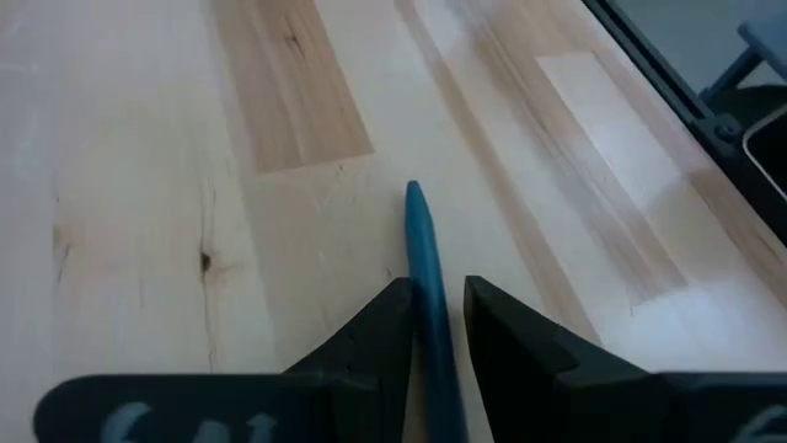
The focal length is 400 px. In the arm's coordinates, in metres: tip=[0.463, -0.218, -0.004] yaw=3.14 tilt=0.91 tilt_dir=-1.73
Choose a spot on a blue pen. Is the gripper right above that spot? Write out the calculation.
Blue pen: pixel (418, 228)
Going straight down, the gripper lands at: (434, 294)
Error right in the picture ≈ -0.007 m
Error up in the picture ≈ 0.015 m
Picture right, in the arm's axes = (cos(yaw), sin(yaw)) = (cos(3.14), sin(3.14)) = (-1.000, 0.002)
Picture up, in the arm's axes = (-sin(yaw), cos(yaw)) = (-0.002, -1.000)
Move = error right × picture right + error up × picture up = -0.007 × (-1.000, 0.002) + 0.015 × (-0.002, -1.000) = (0.007, -0.015) m
New position = tip + move = (0.463, -0.218) + (0.007, -0.015) = (0.470, -0.233) m
Distance to move = √(0.007² + (-0.015)²) = 0.017 m
Lined up (within 0.02 m)? 0.017 < 0.02, so yes
